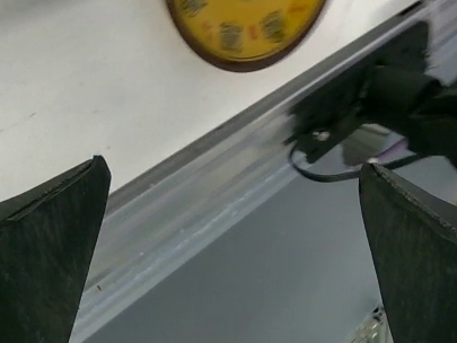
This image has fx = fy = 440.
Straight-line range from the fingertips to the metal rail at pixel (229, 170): 8.6 inches.
